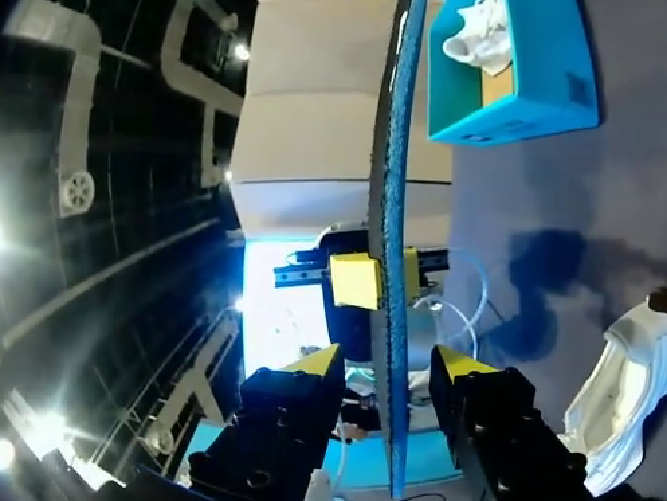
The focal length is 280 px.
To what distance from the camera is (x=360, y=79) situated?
5.607ft

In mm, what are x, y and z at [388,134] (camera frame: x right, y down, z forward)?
(15, -33, 75)

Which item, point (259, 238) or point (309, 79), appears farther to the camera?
point (259, 238)

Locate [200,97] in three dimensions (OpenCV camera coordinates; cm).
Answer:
(-223.4, -234.4, 366.5)

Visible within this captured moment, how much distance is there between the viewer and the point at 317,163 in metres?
1.734

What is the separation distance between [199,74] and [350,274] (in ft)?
16.121

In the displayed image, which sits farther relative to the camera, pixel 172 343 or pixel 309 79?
pixel 172 343

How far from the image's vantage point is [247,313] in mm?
1897

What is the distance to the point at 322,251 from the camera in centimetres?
22.4

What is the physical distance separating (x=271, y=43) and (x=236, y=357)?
4.944m

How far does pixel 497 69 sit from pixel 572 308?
481 millimetres

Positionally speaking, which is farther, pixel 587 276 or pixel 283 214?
pixel 283 214

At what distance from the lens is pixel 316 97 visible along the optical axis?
1759mm

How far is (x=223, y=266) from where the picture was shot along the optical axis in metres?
4.787

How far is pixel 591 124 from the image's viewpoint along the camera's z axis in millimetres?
216

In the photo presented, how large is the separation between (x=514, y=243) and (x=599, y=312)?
0.247 meters

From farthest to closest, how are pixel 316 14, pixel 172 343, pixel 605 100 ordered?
pixel 172 343, pixel 316 14, pixel 605 100

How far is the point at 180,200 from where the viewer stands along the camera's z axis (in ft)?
12.441

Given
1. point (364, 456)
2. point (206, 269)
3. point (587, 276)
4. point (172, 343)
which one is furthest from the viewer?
point (206, 269)

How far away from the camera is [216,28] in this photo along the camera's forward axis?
335.4cm

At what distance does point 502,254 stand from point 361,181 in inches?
51.20

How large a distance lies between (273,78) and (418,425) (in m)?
2.463

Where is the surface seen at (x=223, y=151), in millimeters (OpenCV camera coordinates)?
(-2015, -1706, 4540)
